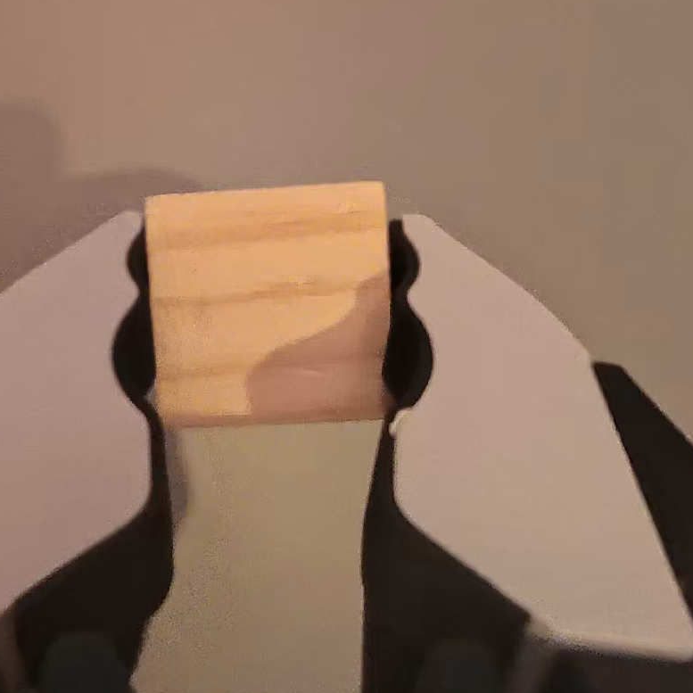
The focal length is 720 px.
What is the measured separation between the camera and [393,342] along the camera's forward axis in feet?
0.351

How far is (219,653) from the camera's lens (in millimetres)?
315

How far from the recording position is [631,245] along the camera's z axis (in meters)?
0.358

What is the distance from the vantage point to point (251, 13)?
302 millimetres

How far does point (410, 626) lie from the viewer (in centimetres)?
7.9

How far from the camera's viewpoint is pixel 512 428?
8.6 cm

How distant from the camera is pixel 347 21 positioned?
0.314 metres
